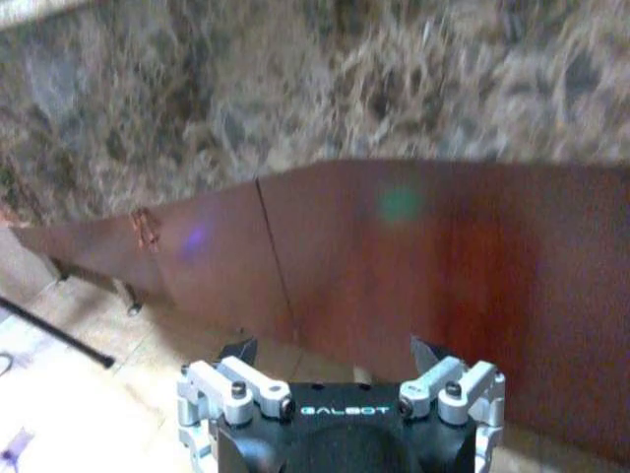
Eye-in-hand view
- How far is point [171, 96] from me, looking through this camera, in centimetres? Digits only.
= 36.5
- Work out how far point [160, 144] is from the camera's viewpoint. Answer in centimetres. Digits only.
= 40.0
